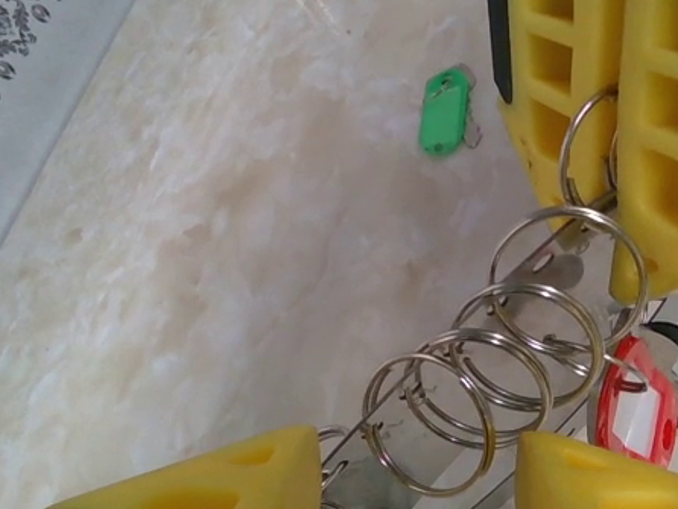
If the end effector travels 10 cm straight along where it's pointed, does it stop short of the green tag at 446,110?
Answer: yep
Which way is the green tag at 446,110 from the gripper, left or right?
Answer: right
